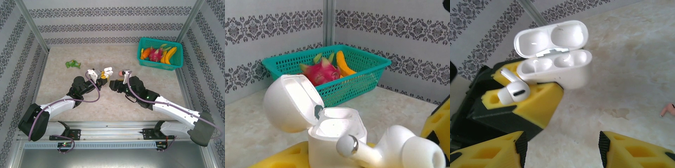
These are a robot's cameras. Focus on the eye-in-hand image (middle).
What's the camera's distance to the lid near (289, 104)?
About 61 mm
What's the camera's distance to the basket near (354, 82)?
About 560 mm
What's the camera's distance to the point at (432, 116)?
About 142 mm
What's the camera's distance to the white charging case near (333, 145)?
About 62 mm
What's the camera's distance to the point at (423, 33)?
About 634 mm
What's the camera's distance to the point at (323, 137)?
About 64 mm
